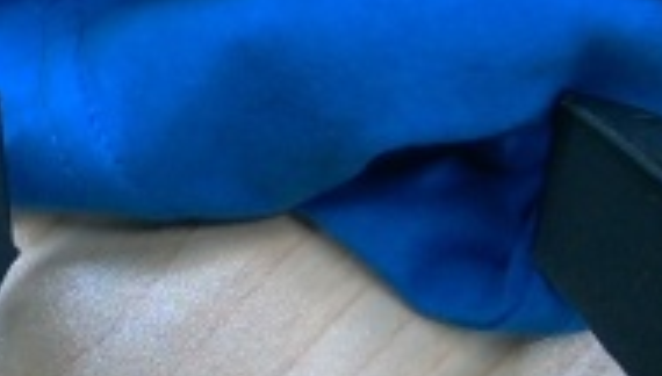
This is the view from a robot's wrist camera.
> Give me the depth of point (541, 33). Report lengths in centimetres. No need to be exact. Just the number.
8
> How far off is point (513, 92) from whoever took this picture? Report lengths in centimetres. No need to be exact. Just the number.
8
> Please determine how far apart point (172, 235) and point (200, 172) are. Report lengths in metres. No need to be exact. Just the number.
0.02
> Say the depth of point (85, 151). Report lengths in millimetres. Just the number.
90
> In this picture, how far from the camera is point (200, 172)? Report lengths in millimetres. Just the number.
92
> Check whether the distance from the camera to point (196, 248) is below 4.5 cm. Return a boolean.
False
